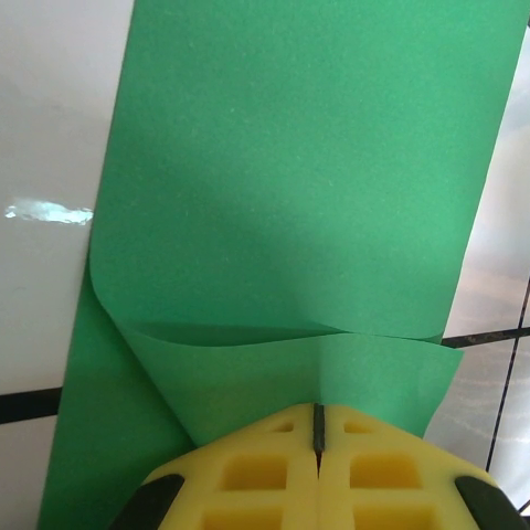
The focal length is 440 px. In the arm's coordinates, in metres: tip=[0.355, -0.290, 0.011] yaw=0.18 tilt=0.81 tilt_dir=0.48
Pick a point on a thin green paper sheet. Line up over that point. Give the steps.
Thin green paper sheet: pixel (292, 167)
Spot straight below the gripper: (309, 420)
Offset right in the image ≈ -0.004 m
Offset up in the image ≈ 0.055 m
Image right, in the arm's axes = (cos(yaw), sin(yaw)) = (cos(0.18), sin(0.18)) = (0.984, 0.179)
Image up, in the arm's axes = (-sin(yaw), cos(yaw)) = (-0.179, 0.984)
Move = offset right × image right + offset up × image up = -0.004 × (0.984, 0.179) + 0.055 × (-0.179, 0.984) = (-0.014, 0.053) m
Target = tip + move = (0.355, -0.290) + (-0.014, 0.053) = (0.341, -0.237) m
Distance to move = √((-0.014)² + 0.053²) = 0.055 m
Lined up already (within 0.02 m)? 0.055 ≥ 0.02, so no
